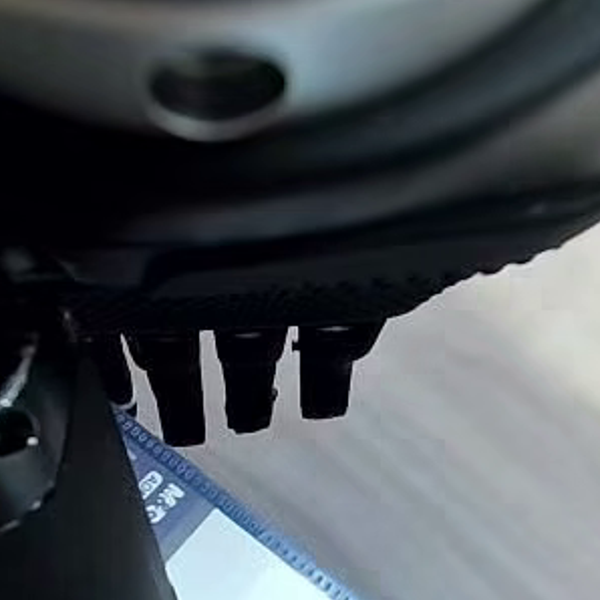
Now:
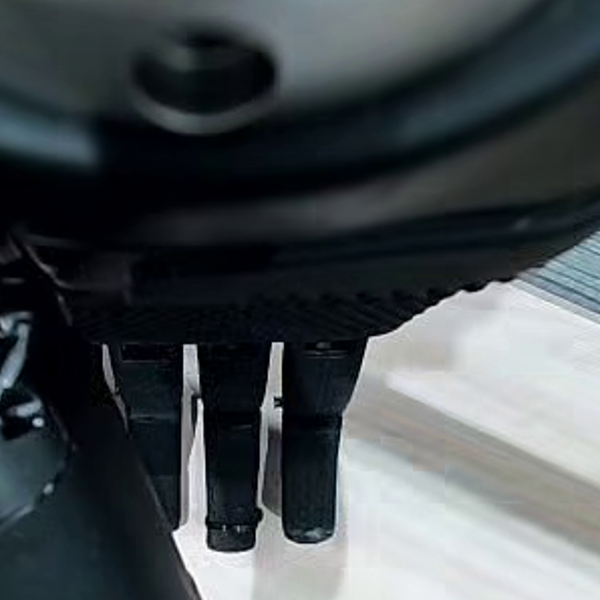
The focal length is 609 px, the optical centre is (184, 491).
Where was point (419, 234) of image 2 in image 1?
on the gripper
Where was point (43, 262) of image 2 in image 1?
on the gripper
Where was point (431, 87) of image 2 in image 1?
on the gripper
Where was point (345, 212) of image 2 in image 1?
on the gripper
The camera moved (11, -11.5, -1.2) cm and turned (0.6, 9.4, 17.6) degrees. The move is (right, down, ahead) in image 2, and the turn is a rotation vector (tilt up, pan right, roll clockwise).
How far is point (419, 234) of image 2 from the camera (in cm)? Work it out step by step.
Match in image 1: it moves with the camera, so can't triangulate
Depth by eye ≈ 5.5 cm
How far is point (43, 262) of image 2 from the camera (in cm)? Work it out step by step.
Match in image 1: it moves with the camera, so can't triangulate
Depth by eye ≈ 5.5 cm
